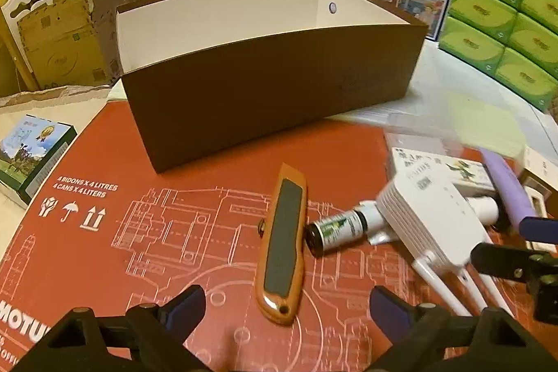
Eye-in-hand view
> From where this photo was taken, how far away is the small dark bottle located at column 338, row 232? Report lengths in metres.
0.232 metres
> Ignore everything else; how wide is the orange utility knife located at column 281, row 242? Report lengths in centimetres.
3.1 centimetres
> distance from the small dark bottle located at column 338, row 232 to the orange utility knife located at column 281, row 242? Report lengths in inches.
1.7 inches
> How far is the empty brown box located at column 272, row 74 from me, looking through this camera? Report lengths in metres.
0.258 metres
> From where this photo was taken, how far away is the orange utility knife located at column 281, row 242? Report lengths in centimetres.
22.9 centimetres
